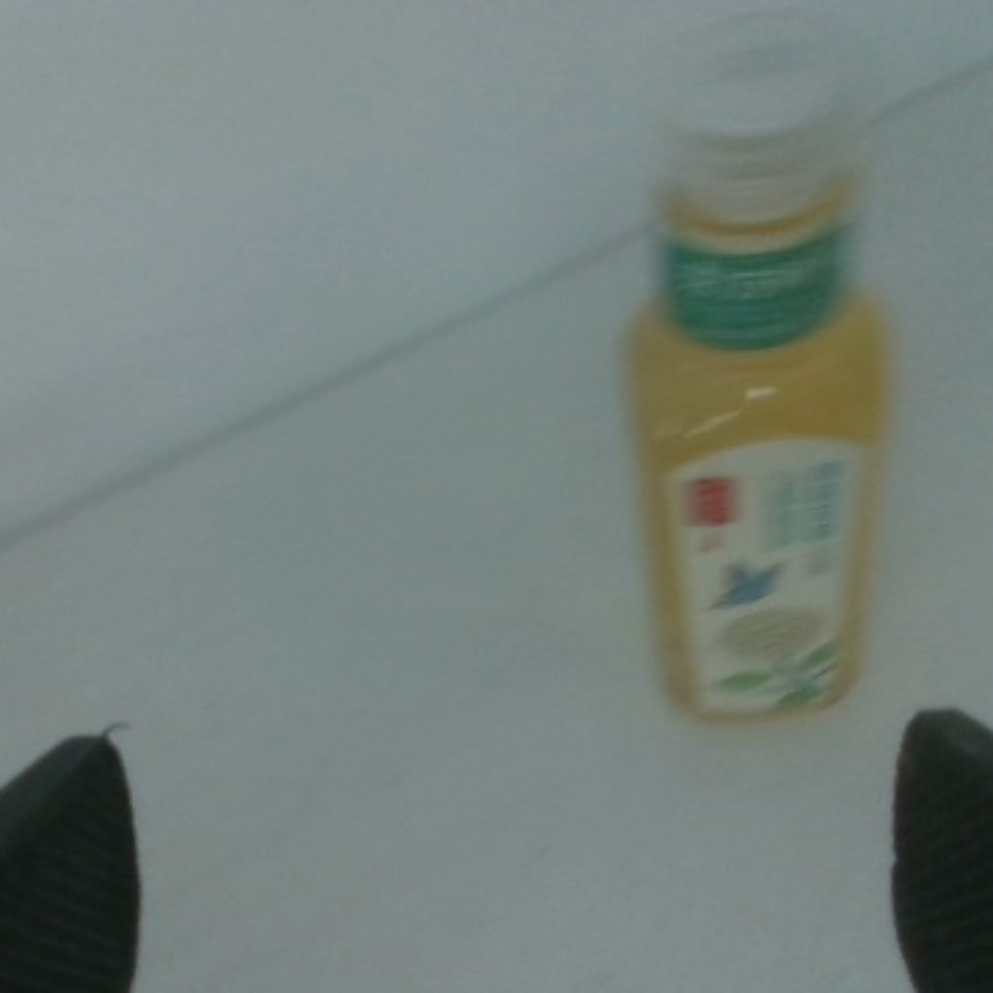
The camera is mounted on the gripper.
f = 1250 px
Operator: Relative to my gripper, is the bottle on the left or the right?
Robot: right
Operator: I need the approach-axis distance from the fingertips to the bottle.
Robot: 16.4 centimetres
